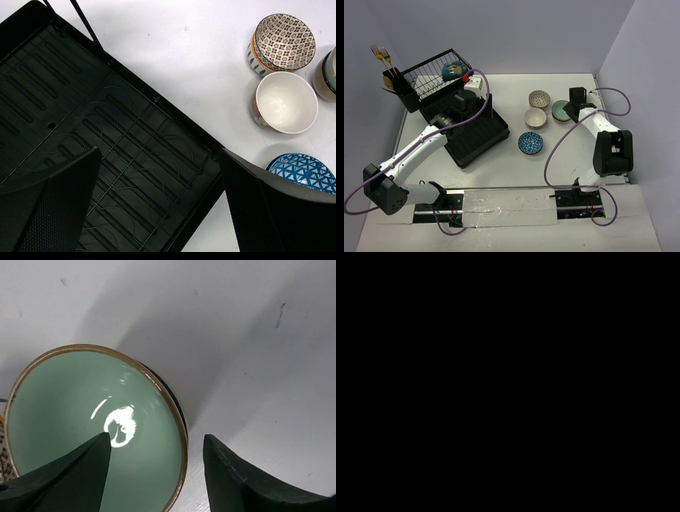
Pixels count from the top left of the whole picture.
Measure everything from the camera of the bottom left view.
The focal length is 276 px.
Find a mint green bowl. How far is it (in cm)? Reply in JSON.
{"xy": [89, 401], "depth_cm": 18.6}
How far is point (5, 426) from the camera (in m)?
0.175
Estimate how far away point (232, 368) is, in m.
0.211
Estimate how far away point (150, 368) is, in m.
0.229
